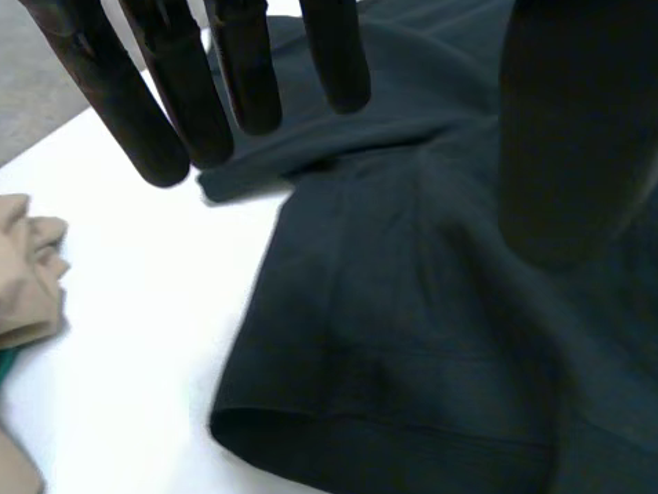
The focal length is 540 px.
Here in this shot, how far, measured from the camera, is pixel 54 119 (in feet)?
2.030

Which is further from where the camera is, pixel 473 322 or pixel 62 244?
pixel 62 244

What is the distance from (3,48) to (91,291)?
0.351m

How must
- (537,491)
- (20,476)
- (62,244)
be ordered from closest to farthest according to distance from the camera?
1. (537,491)
2. (20,476)
3. (62,244)

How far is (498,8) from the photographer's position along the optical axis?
386 mm

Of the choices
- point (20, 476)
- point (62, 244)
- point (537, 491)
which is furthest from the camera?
point (62, 244)

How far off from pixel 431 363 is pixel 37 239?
330 mm

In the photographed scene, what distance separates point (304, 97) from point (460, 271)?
0.659 feet

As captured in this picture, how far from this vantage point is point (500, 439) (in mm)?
208

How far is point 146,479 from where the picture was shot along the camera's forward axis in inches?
10.07

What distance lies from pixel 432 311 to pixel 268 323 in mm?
78

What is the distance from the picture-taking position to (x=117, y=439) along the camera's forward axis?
0.905ft

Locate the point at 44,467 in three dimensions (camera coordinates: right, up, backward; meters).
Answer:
(-0.146, -0.113, -0.277)

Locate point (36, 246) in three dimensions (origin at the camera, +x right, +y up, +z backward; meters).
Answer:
(-0.223, 0.001, -0.409)

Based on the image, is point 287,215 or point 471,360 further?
point 287,215

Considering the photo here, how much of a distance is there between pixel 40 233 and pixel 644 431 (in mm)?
418

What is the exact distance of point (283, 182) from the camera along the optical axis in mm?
368

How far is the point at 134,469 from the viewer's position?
0.858 ft

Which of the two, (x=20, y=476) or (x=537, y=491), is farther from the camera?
(x=20, y=476)

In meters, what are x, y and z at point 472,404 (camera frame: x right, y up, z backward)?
(0.057, -0.063, -0.218)

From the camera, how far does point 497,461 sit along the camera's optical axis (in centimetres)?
20.4

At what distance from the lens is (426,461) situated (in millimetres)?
211

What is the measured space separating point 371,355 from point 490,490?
0.071 m
